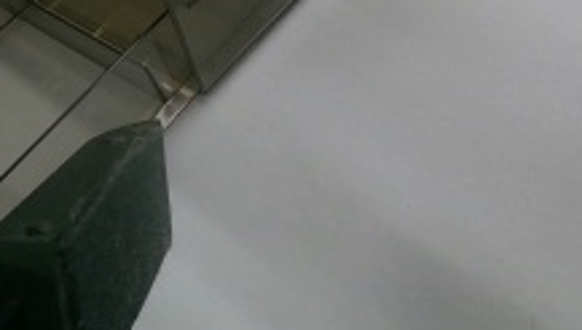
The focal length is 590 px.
Prompt: Calculate the distance from the surface at (264, 199) to the surface at (548, 119). No need to be exact.
Response: 0.09 m

Prompt: Guess how far the surface at (202, 138) is from the lens. No need to be exact.
Response: 0.18 m

Prompt: What distance separates the surface at (73, 97) from the camera? No need to be exact.
Response: 0.19 m

Prompt: Calculate the distance from the surface at (371, 68) to the surface at (202, 138). No need to be exact.
Response: 0.06 m

Prompt: Roughly how far is the surface at (229, 63) from the surface at (269, 132) in the actual scene? No need to be exact.
Response: 0.03 m

Prompt: Would you say the surface at (264, 199) sits under 0.35 m away from the camera?
Response: Yes

Prompt: Tell me the distance from the viewpoint to the surface at (371, 68). No need to be exact.
Response: 0.19 m

Prompt: What's the z-distance of the surface at (269, 132) from the camera? No need to be exact.
Response: 0.18 m

